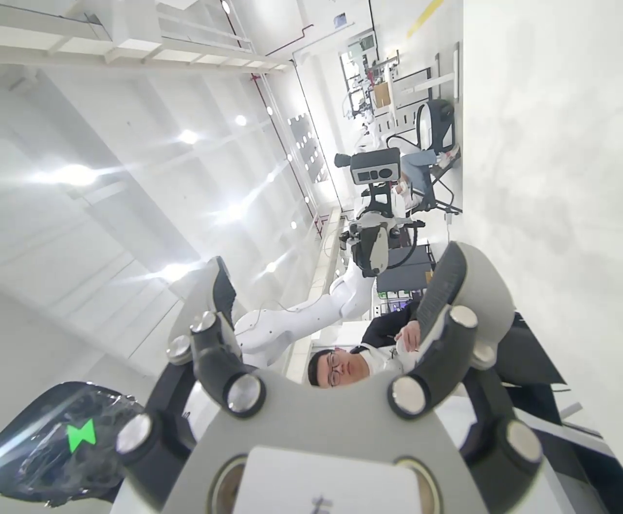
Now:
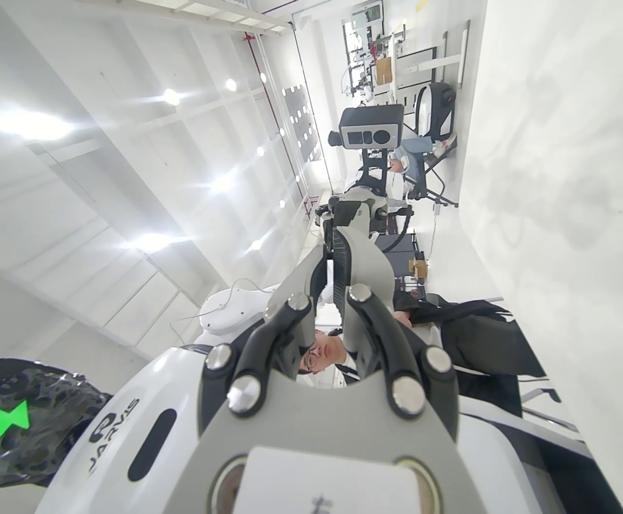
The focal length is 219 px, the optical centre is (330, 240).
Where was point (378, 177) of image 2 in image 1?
[384, 201]
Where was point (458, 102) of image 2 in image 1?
[457, 116]
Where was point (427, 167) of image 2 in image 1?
[434, 179]
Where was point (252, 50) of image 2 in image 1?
[258, 88]
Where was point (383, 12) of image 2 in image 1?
[376, 41]
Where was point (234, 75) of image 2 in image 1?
[243, 111]
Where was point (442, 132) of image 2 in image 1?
[444, 144]
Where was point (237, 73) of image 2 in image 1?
[246, 109]
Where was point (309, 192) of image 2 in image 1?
[319, 211]
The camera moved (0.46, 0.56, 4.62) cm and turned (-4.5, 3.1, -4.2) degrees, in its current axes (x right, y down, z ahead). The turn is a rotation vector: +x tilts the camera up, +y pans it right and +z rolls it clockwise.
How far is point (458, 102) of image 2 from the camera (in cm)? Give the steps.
In image 1: (457, 116)
Lens distortion: small
Corrected for the turn = (457, 116) rotated by (4.5, -3.1, 4.2) degrees = (456, 106)
Shift in y = 106 - 102 = 4 px, too small to triangulate
Estimated depth ≈ 226.7 cm
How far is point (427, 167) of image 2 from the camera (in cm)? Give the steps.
In image 1: (434, 179)
Lens distortion: small
Corrected for the turn = (434, 179) rotated by (4.5, -3.1, 4.2) degrees = (427, 169)
Shift in y = 169 - 167 = 2 px, too small to triangulate
Estimated depth ≈ 281.6 cm
